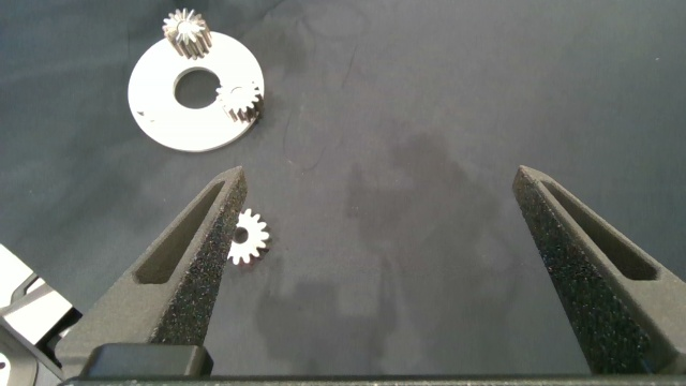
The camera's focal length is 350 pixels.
need distance the point at 269,347 to the point at 494,246
(Unit: mm)
Answer: 245
Please compute the straight-line distance between the point at 501,322 and the point at 169,183. (Unit: mm)
Answer: 358
Find the distance between the point at 57,294 and the point at 406,262. (Unit: mm)
Answer: 352
